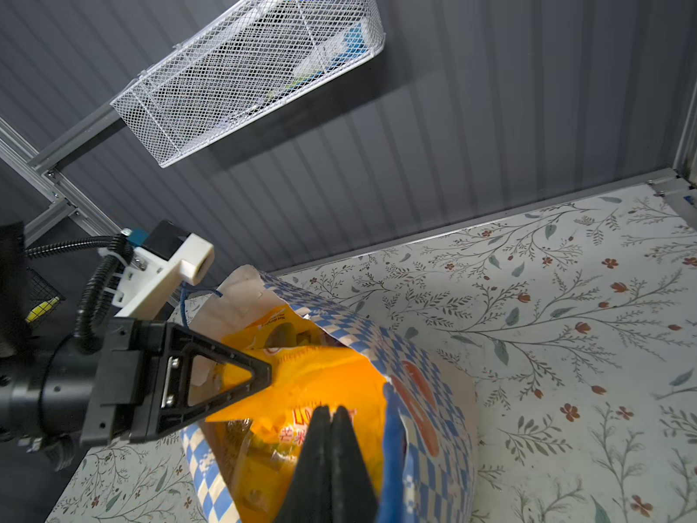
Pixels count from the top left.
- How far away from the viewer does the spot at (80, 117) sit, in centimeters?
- 56.3 cm or so.
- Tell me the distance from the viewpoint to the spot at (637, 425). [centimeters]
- It's 31.5 cm away.
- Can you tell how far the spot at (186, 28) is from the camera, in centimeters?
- I'd estimate 44.3 cm.
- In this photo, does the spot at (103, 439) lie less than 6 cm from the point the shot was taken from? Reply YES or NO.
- NO.
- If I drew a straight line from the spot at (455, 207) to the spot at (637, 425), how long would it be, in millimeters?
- 399 mm
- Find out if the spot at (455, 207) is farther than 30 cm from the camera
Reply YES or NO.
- YES.
